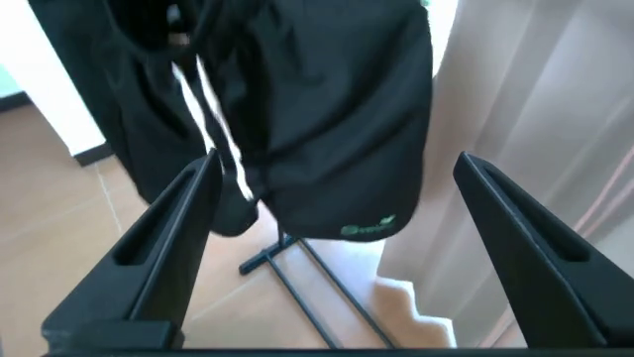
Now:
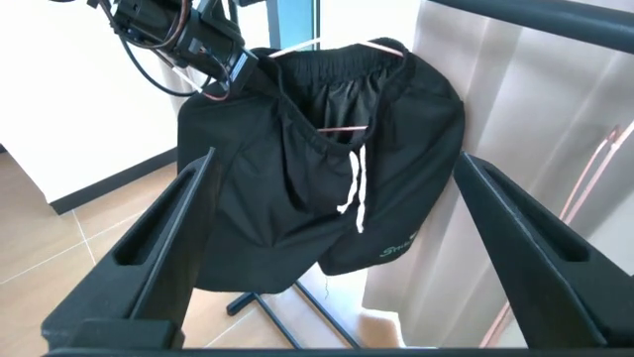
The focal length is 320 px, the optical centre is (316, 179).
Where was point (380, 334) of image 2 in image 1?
[393, 303]
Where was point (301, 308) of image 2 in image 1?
[313, 273]
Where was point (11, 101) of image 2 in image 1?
[33, 49]
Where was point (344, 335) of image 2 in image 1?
[355, 302]
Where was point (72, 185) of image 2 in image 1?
[94, 139]
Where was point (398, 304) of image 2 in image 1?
[414, 275]
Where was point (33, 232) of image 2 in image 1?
[57, 183]
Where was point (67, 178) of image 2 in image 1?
[89, 132]
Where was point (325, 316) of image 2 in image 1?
[337, 283]
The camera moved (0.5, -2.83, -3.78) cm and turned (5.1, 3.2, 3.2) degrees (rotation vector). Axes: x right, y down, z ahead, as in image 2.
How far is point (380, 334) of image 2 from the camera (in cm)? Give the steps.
In image 1: (393, 303)
Lens distortion: small
Corrected for the turn = (393, 303) rotated by (-5.1, -3.2, -3.2) degrees = (385, 331)
Parallax in x = 385 - 380 = 5 px, too small to triangulate
Depth by eye ≈ 118.3 cm
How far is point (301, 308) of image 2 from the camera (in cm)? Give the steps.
In image 1: (313, 273)
Lens distortion: small
Corrected for the turn = (313, 273) rotated by (-5.1, -3.2, -3.2) degrees = (301, 306)
Parallax in y = 306 - 308 = -2 px, too small to triangulate
Depth by eye ≈ 126.6 cm
